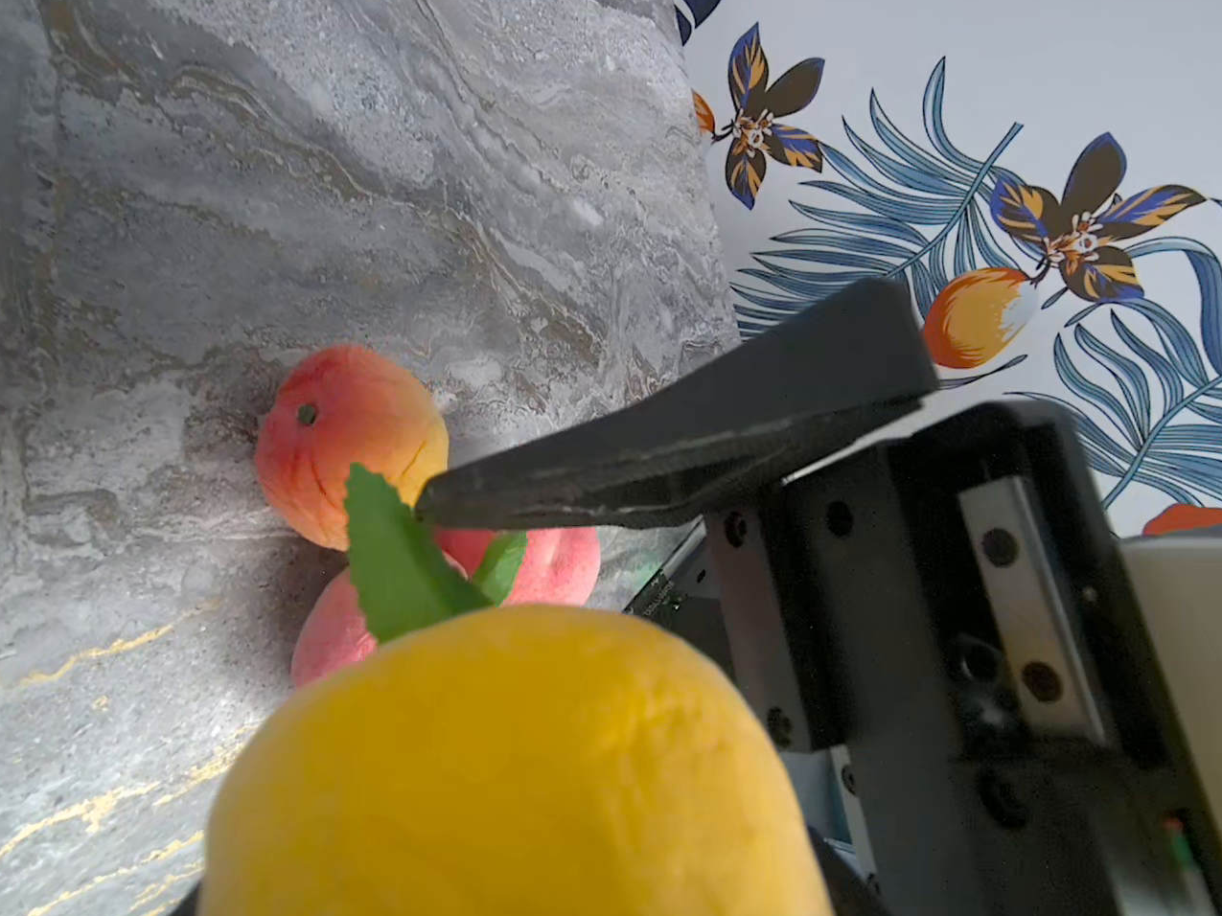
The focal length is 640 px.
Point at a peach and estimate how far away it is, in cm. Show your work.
Position in the image: (354, 413)
Edges: (277, 511), (413, 375)
Size in the image = sqrt((413 - 277)**2 + (511 - 375)**2) = 192 px
True size ~ 6.6 cm
Distance = focal length * true size / size in the image = 640 * 6.6 / 192 = 22.0 cm
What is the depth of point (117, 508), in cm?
21.7
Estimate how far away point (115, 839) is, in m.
0.21
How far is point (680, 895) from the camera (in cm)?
6.2
